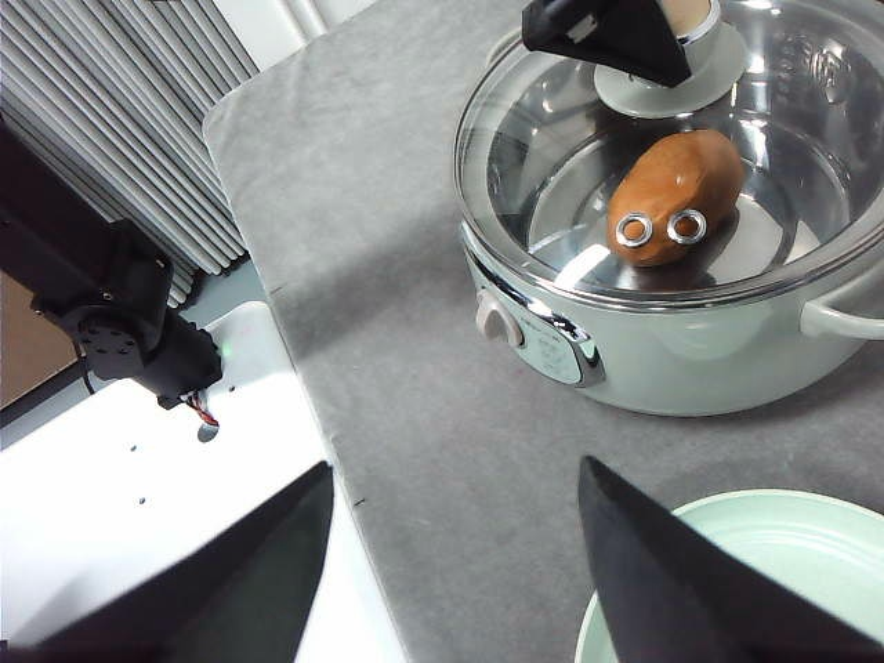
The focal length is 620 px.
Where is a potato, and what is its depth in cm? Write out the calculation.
Location: (688, 171)
Edge pixels: (626, 259), (723, 136)
Apparent size = √((723 - 626)² + (259 - 136)²) = 157 px
Real size ≈ 8.8 cm
Depth = focal length × real size / apparent size = 620 × 8.8 / 157 = 34.8 cm
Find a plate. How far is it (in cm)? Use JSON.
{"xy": [818, 544], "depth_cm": 32.1}
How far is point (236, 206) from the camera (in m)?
0.636
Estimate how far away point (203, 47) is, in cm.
136.0
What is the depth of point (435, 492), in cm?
41.2
